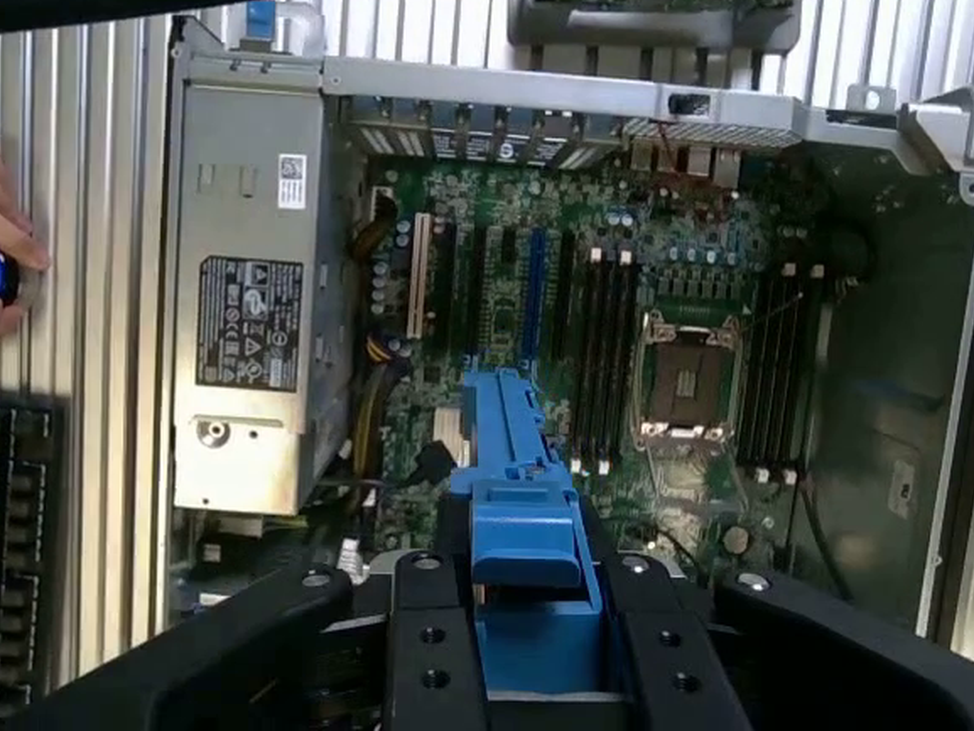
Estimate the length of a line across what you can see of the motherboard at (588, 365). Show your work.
Physical span: about 31.2 cm
Edges: (369, 360), (804, 370)
Span in the image = sqrt((804 - 369)^2 + (370 - 360)^2) = 435 px
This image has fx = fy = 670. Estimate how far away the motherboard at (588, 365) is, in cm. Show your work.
Depth = focal length * physical span / span in the image = 670 * 31.2 / 435 = 48.1 cm
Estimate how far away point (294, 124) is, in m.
0.314
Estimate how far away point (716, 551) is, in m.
0.496
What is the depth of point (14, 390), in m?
0.496
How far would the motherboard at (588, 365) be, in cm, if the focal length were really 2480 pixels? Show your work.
Depth = focal length * physical span / span in the image = 2480 * 31.2 / 435 = 177.9 cm
